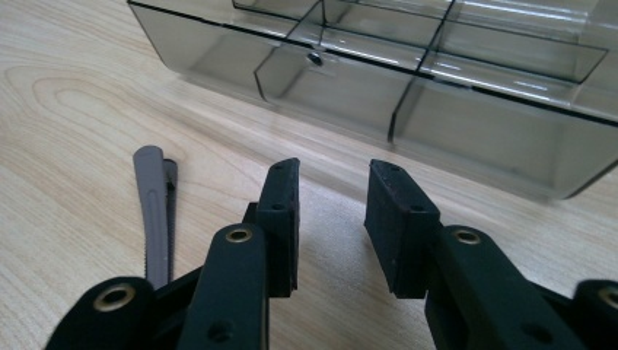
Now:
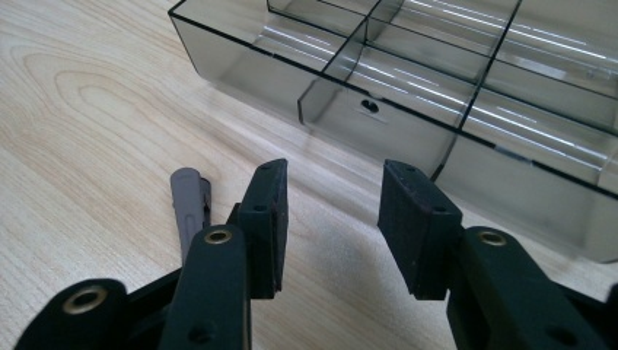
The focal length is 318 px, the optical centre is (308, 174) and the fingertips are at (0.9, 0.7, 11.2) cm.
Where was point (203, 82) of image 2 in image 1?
[173, 76]
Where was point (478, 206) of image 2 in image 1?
[441, 160]
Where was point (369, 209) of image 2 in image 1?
[332, 174]
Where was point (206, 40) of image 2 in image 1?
[161, 21]
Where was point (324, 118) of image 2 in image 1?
[289, 95]
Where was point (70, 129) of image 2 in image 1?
[44, 128]
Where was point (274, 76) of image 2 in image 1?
[237, 58]
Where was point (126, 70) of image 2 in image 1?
[100, 73]
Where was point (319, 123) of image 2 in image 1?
[284, 99]
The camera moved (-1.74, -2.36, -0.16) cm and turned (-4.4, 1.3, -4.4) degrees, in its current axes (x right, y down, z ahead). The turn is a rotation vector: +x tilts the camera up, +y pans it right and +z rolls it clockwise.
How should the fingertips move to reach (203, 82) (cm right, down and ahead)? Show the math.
Match in image 1: (173, 76)
Lens distortion: small
Without the rotation = (173, 76) rotated by (4.4, -1.3, 4.4) degrees = (170, 37)
Shift in y = 37 - 82 = -45 px
Pixels from centre = 37 - 174 = -137 px
Depth = (focal length * move down - pixels from centre * move ahead) / shift = (318 * (-2.36) - (-137) * (-0.16)) / (-45) = (-750.48 - 21.92) / (-45) = -772.4 / (-45) = 17.2 cm
Right of the camera = (x - centre x) * depth / focal length = (203 - 308) * 17.2 / 318 = -5.7 cm
Down from the camera = (y - centre y) * depth / focal length = (82 - 174) * 17.2 / 318 = -5.0 cm
From the fingertips = (right, down, depth) - fingertips = (-5.7, -5.0, 17.2) - (0.9, 0.7, 11.2) = (-6.6, -5.7, 6.0) cm
If I closed now, would that point be between the fingertips? no
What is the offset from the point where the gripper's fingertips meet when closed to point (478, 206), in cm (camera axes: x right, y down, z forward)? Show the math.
Match in image 1: (441, 160)
Lens distortion: small
Without the rotation = (441, 160) rotated by (4.4, -1.3, 4.4) degrees = (435, 146)
Shift in y = 146 - 206 = -60 px
Pixels from centre = 146 - 174 = -28 px
Depth = (focal length * move down - pixels from centre * move ahead) / shift = (318 * (-2.36) - (-28) * (-0.16)) / (-60) = (-750.48 - 4.48) / (-60) = -754.96 / (-60) = 12.6 cm
Right of the camera = (x - centre x) * depth / focal length = (478 - 308) * 12.6 / 318 = 6.7 cm
Down from the camera = (y - centre y) * depth / focal length = (206 - 174) * 12.6 / 318 = 1.3 cm
From the fingertips = (right, down, depth) - fingertips = (6.7, 1.3, 12.6) - (0.9, 0.7, 11.2) = (5.8, 0.6, 1.4) cm
If I closed now, would that point be between the fingertips? no
